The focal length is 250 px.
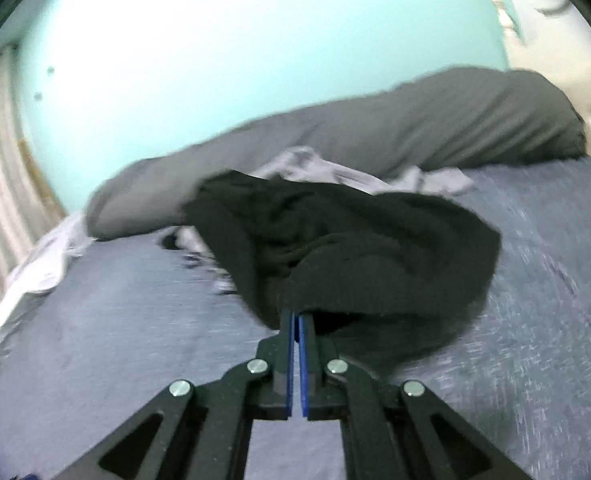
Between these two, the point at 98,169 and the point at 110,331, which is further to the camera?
the point at 98,169

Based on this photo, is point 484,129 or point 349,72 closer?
point 484,129

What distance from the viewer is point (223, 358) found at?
0.890ft

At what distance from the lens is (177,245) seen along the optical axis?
56.0 cm

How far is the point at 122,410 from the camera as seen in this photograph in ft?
0.716

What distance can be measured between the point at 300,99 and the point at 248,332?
75.8cm

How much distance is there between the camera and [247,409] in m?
0.060

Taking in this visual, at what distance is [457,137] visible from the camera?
0.402m

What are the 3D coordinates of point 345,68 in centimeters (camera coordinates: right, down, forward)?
(16.4, -57.0, 66.3)

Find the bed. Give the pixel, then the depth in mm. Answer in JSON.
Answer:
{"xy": [114, 320], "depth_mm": 395}

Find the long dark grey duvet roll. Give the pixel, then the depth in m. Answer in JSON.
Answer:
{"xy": [416, 119], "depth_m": 0.440}

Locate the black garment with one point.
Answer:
[356,252]

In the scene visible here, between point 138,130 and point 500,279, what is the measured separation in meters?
1.314

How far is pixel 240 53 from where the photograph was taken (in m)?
0.682

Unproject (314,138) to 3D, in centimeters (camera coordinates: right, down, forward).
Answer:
(4.4, -23.7, 54.0)

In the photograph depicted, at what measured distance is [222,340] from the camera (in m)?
0.296

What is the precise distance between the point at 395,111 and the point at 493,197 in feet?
0.912

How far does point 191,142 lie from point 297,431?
1021 mm

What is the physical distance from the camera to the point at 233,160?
0.599 meters

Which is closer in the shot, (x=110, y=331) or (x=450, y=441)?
(x=450, y=441)
